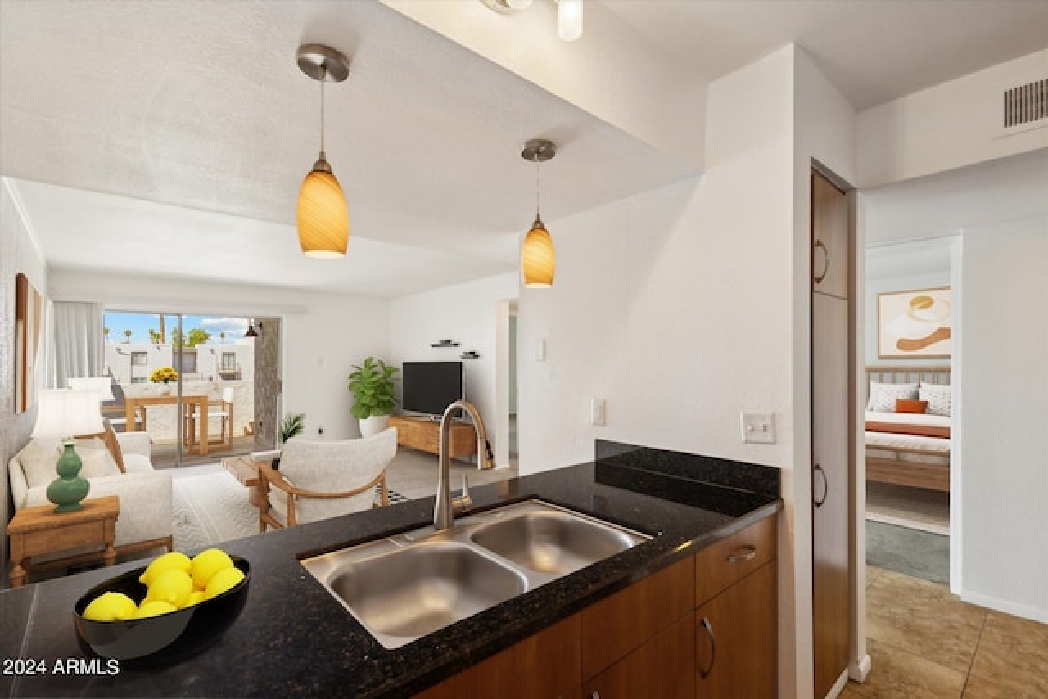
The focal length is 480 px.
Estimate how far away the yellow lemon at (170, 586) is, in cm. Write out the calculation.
Edge pixels: (147, 589), (193, 589)
Actual size ≈ 8.3 cm
Apparent size = 193 - 147 = 46 px
Depth = focal length · actual size / apparent size = 480 · 8.3 / 46 = 86.6 cm
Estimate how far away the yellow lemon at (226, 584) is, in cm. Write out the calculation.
Edge pixels: (203, 594), (245, 574)
Actual size ≈ 8.7 cm
Apparent size = √((245 - 203)² + (594 - 574)²) = 47 px
Depth = focal length · actual size / apparent size = 480 · 8.7 / 47 = 88.9 cm
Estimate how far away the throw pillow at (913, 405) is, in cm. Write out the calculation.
Edge pixels: (894, 405), (928, 406)
Actual size ≈ 37.2 cm
Apparent size = √((928 - 894)² + (406 - 405)²) = 34 px
Depth = focal length · actual size / apparent size = 480 · 37.2 / 34 = 525.2 cm
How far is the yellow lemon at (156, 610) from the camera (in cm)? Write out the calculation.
Edge pixels: (136, 613), (178, 607)
Actual size ≈ 7.2 cm
Apparent size = √((178 - 136)² + (613 - 607)²) = 42 px
Depth = focal length · actual size / apparent size = 480 · 7.2 / 42 = 82.3 cm
